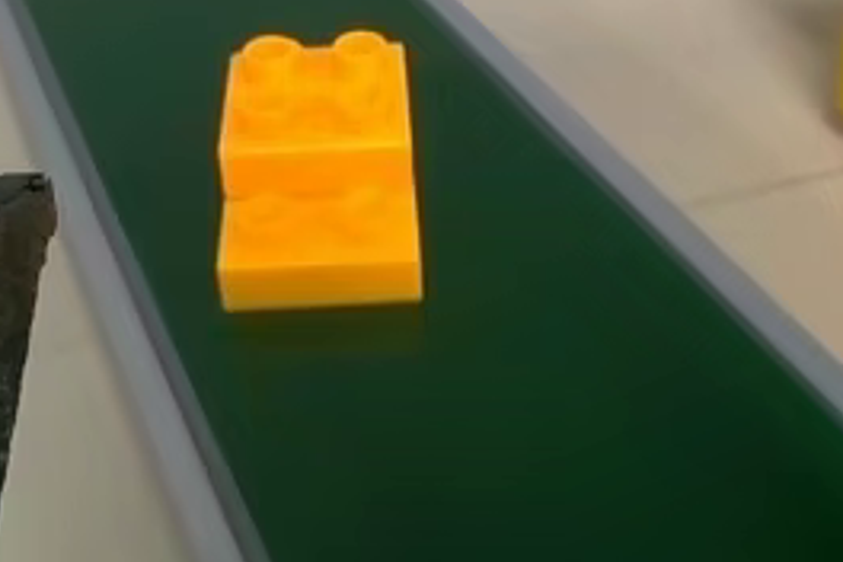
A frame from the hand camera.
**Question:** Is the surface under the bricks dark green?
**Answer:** Yes, it is dark green

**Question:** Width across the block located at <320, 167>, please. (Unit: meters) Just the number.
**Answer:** 0.029

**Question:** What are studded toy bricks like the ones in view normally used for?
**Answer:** Building things in play

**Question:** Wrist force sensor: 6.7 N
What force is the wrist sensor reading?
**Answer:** 6.7 N

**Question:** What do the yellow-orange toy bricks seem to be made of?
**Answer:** Plastic

